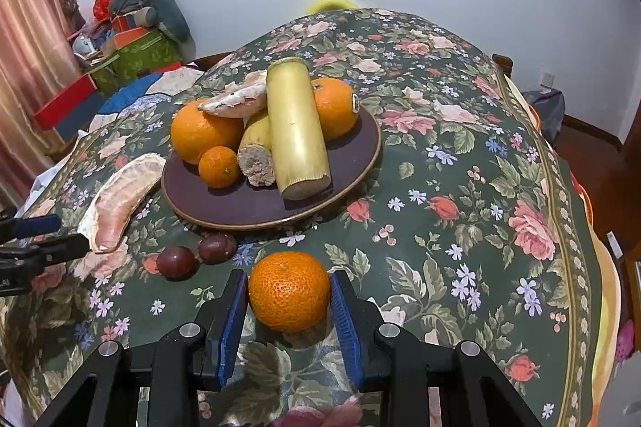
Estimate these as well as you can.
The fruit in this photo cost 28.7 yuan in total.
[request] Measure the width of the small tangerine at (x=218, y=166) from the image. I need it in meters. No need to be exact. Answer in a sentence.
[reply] The small tangerine at (x=218, y=166) is roughly 0.03 m across.
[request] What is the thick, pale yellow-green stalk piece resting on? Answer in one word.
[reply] Plate
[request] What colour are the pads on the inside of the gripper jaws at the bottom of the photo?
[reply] Bright blue
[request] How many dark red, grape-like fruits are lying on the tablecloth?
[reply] There are two dark red, grape-like fruits on the tablecloth.
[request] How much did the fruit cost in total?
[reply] The fruit cost 28.7 yuan in total.
